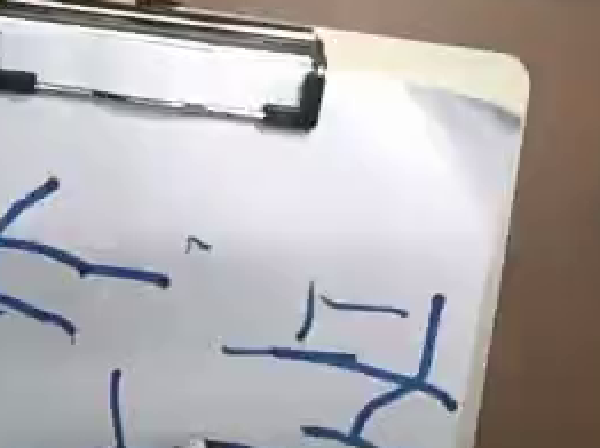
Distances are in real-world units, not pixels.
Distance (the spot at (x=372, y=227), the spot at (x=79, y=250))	0.086 meters
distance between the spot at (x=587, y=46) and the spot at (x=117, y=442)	0.183 meters
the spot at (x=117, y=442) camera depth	0.255 meters
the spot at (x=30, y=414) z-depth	0.249 meters
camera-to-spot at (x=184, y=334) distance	0.257 meters
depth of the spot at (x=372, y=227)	0.265 meters
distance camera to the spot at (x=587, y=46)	0.278 meters
